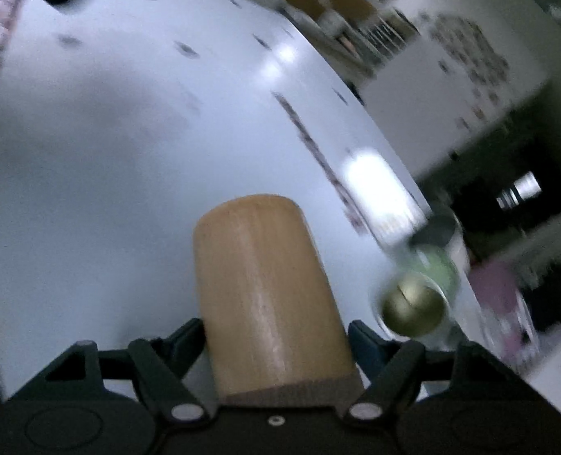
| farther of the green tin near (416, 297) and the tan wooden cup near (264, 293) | the green tin |
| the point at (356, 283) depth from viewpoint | 28 cm |
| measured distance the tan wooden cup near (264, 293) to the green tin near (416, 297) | 19 cm |
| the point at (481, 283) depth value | 100 cm |
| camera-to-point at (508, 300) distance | 77 cm |
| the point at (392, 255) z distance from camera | 35 cm |
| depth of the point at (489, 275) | 103 cm |
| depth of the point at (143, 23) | 29 cm |
